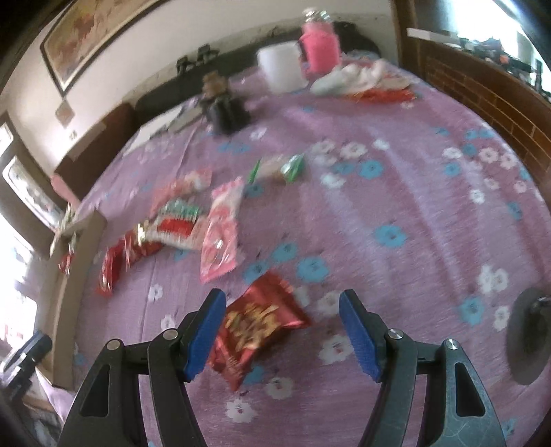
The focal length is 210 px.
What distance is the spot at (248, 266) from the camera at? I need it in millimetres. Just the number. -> 160
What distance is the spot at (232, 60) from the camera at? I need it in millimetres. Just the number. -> 1009
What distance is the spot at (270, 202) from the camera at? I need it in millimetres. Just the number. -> 191
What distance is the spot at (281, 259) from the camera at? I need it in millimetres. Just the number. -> 155
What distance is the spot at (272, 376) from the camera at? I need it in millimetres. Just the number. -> 110
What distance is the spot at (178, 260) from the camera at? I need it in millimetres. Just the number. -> 182
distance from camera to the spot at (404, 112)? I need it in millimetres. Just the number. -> 221
